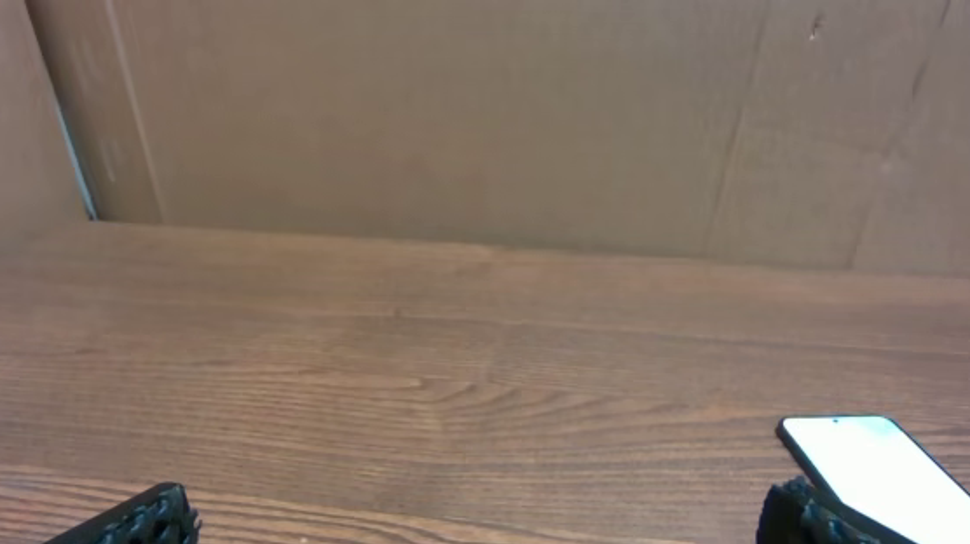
Q1. Looking at the image, how far left or right of the fingertips is the phone? I need it in mm. A rough figure will do.
A1. right 235mm

Q2. What is the depth gap between the gripper fingertips and the phone, along the approach direction only? I need it in mm. A rough figure will do.
A2. 187mm

